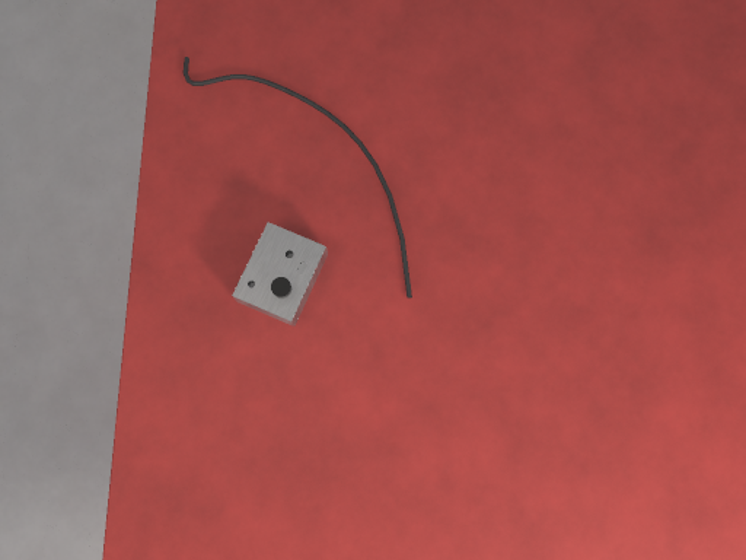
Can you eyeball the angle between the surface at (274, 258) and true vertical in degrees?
90
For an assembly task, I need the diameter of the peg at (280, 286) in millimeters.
22
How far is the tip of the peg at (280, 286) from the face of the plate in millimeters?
8
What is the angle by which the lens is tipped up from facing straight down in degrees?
13
